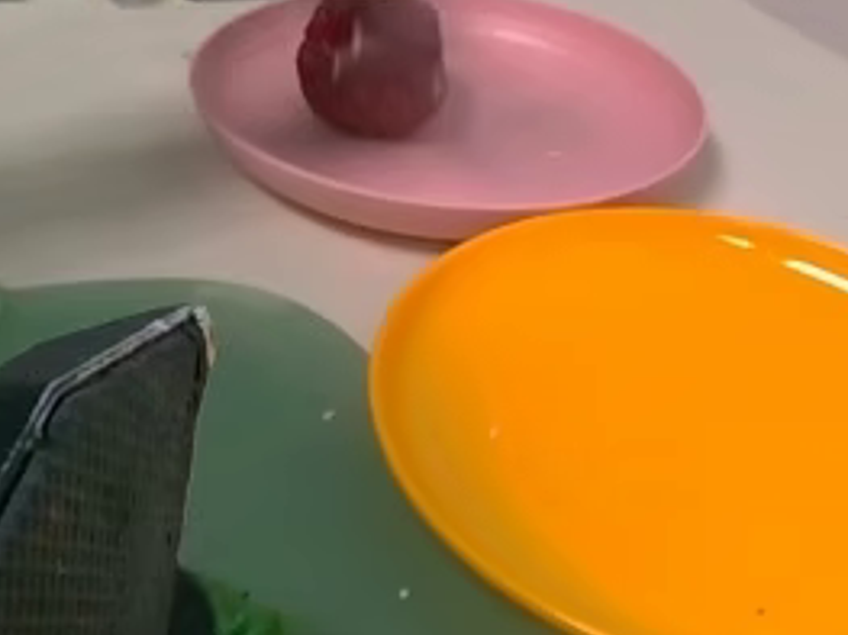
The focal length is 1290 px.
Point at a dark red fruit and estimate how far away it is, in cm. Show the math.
Position in the image: (372, 59)
Edges: (298, 61), (443, 61)
Size in the image = 443 - 298 = 145 px
Physical size: about 5.4 cm
Distance from the camera = focal length * physical size / size in the image = 1290 * 5.4 / 145 = 48.0 cm
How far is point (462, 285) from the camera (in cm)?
38.0
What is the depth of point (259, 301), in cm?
38.1
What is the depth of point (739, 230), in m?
0.424
